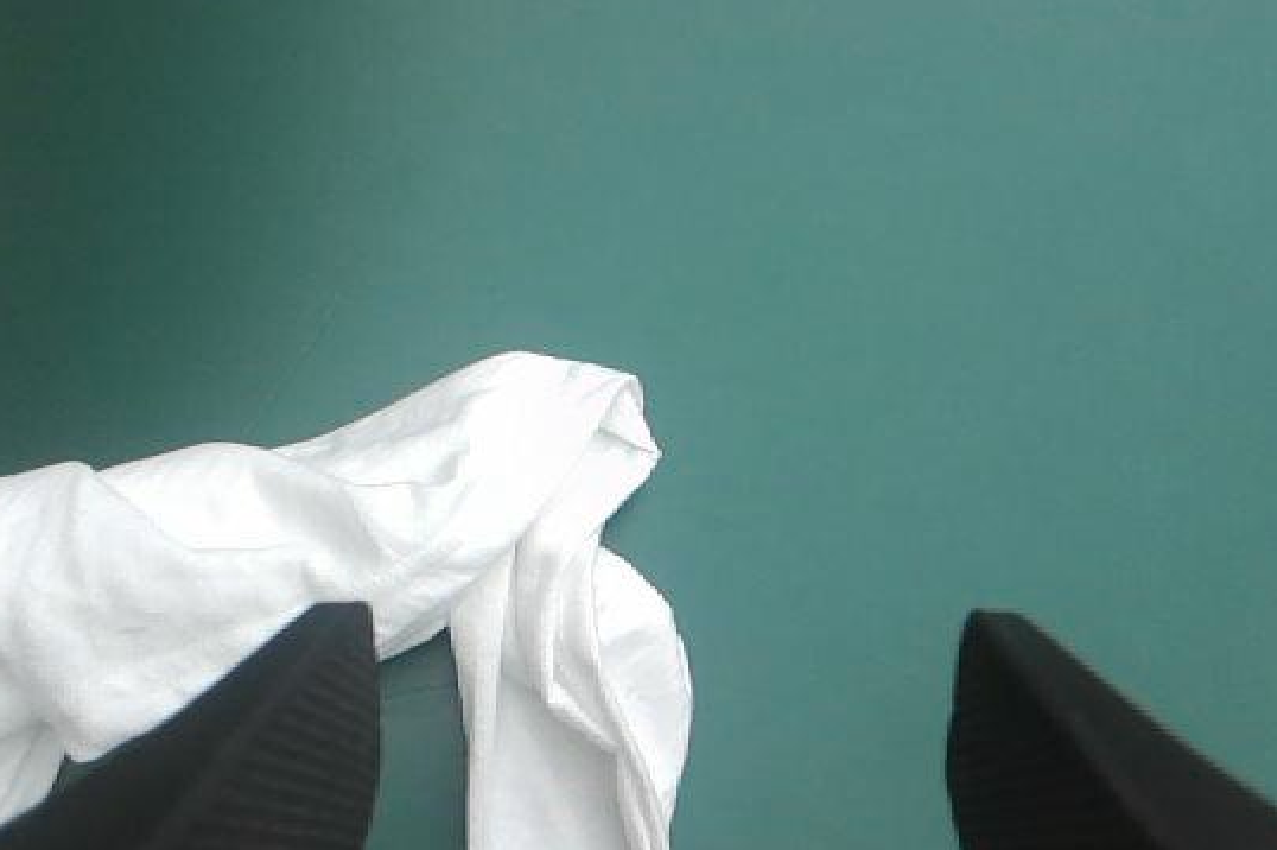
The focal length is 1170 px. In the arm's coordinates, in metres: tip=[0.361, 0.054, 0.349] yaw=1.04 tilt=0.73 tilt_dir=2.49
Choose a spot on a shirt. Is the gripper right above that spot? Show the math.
Shirt: at (255, 535)
Where the gripper would land: (557, 781)
Error right in the image ~ -0.092 m
Error up in the image ~ 0.063 m
Image right, in the arm's axes = (cos(yaw), sin(yaw)) = (cos(1.04), sin(1.04)) = (0.506, 0.862)
Image up, in the arm's axes = (-sin(yaw), cos(yaw)) = (-0.862, 0.506)
Move = error right * image right + error up * image up = -0.092 * (0.506, 0.862) + 0.063 * (-0.862, 0.506) = (-0.101, -0.047) m
Target = tip + move = (0.361, 0.054) + (-0.101, -0.047) = (0.260, 0.007) m
Length of the move = sqrt((-0.101)**2 + (-0.047)**2) = 0.111 m
Lined up (within 0.02 m)? 0.111 >= 0.02, so no
